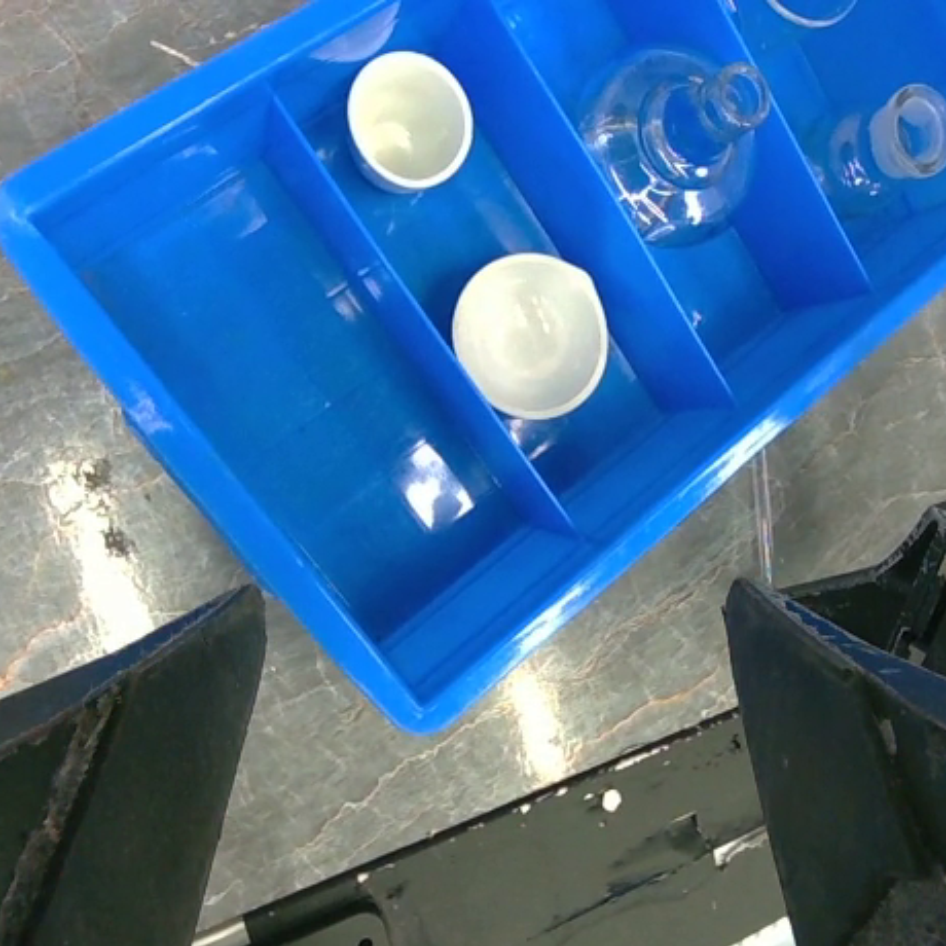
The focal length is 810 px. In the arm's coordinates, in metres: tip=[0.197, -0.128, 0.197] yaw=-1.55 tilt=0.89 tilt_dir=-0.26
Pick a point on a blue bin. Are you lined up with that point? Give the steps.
Blue bin: at (256, 299)
Going straight down, the gripper lands at: (349, 528)
Offset right in the picture ~ -0.035 m
Offset up in the picture ~ 0.089 m
Picture right, in the arm's axes = (cos(yaw), sin(yaw)) = (cos(-1.55), sin(-1.55)) = (0.021, -1.000)
Picture up, in the arm's axes = (-sin(yaw), cos(yaw)) = (1.000, 0.021)
Move = offset right * picture right + offset up * picture up = -0.035 * (0.021, -1.000) + 0.089 * (1.000, 0.021) = (0.088, 0.037) m
Target = tip + move = (0.197, -0.128) + (0.088, 0.037) = (0.285, -0.091) m
Length of the move = sqrt(0.088**2 + 0.037**2) = 0.095 m
Lined up (within 0.02 m)? 0.095 >= 0.02, so no
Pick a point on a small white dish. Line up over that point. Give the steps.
Small white dish: at (529, 317)
Going straight down, the gripper lands at: (349, 528)
Offset right in the picture ~ 0.070 m
Offset up in the picture ~ 0.084 m
Picture right, in the arm's axes = (cos(yaw), sin(yaw)) = (cos(-1.55), sin(-1.55)) = (0.021, -1.000)
Picture up, in the arm's axes = (-sin(yaw), cos(yaw)) = (1.000, 0.021)
Move = offset right * picture right + offset up * picture up = 0.070 * (0.021, -1.000) + 0.084 * (1.000, 0.021) = (0.085, -0.068) m
Target = tip + move = (0.197, -0.128) + (0.085, -0.068) = (0.282, -0.196) m
Length of the move = sqrt(0.085**2 + (-0.068)**2) = 0.109 m
Already lined up (within 0.02 m)? 0.109 >= 0.02, so no
